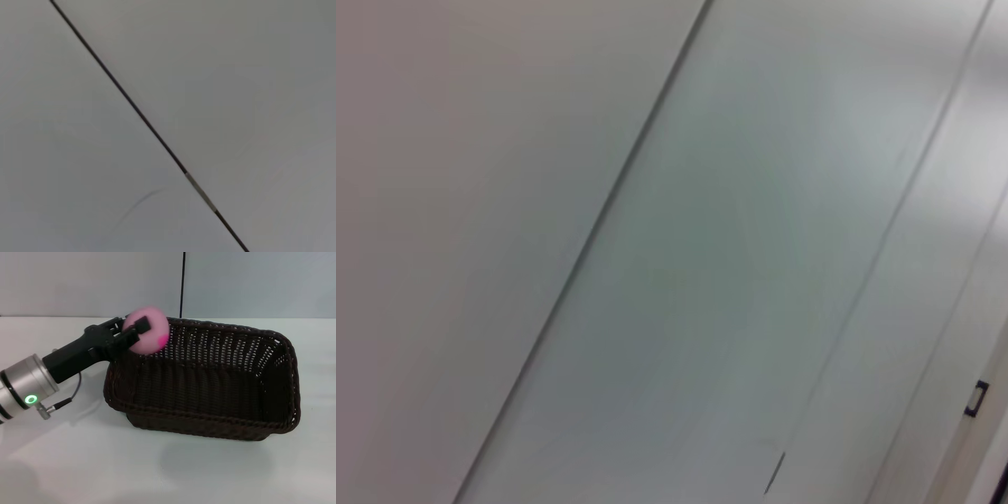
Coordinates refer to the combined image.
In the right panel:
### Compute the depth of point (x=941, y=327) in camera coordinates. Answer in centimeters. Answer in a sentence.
The range from the camera to point (x=941, y=327) is 81.8cm.

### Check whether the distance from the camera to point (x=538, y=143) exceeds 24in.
No.

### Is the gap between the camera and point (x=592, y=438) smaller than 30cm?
No.

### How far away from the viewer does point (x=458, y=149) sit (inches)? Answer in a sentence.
Seen from the camera, point (x=458, y=149) lies at a depth of 10.8in.

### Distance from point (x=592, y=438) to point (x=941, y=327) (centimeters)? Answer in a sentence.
Between point (x=941, y=327) and point (x=592, y=438), the distance is 54.8cm.

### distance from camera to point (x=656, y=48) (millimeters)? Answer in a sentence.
From the viewpoint of this photo, point (x=656, y=48) is 331mm away.

